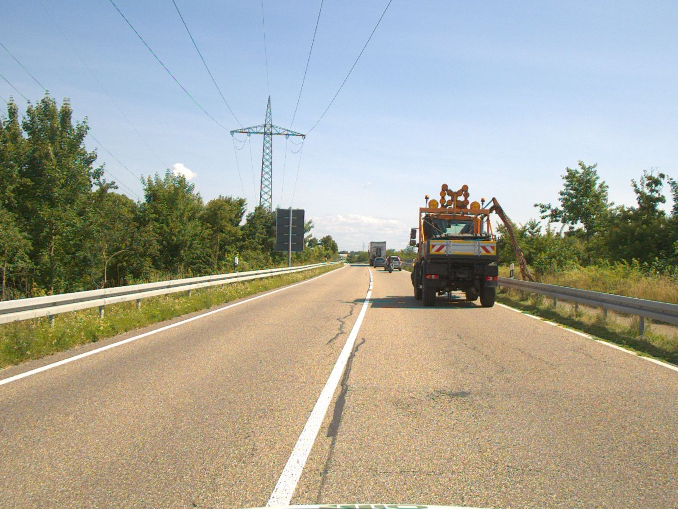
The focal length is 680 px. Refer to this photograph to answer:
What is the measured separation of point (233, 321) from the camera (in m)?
15.4

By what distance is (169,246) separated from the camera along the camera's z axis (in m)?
37.9

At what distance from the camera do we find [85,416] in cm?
642

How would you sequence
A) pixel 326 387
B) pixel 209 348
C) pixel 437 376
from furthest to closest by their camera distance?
1. pixel 209 348
2. pixel 437 376
3. pixel 326 387

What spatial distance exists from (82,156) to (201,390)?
22451 millimetres

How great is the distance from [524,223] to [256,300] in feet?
119

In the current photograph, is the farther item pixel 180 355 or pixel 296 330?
pixel 296 330

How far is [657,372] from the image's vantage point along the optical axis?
30.2ft

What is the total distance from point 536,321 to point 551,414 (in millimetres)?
9746

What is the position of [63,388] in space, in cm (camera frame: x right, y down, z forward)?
(-314, 145, 779)

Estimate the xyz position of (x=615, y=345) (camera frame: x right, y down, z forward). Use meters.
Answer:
(4.81, 1.51, 11.91)

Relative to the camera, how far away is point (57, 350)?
33.7 ft

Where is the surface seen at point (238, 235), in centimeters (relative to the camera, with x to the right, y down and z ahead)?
(-800, -145, 5450)

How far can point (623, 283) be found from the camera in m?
24.8

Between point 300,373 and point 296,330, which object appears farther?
point 296,330

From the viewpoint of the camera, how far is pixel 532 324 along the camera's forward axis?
15.6 metres

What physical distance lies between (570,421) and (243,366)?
15.1 feet

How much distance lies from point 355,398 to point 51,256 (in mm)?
29270

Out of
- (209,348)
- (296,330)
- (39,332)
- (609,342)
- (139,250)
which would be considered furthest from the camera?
(139,250)

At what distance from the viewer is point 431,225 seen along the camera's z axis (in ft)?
75.9

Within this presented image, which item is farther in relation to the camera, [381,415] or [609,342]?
[609,342]

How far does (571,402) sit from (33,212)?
82.8 ft

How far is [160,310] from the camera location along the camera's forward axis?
49.5 ft
